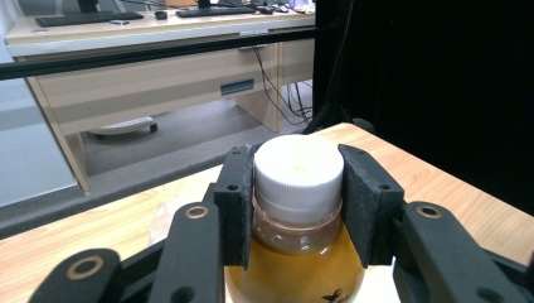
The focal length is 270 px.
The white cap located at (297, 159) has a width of 2.8 centimetres.
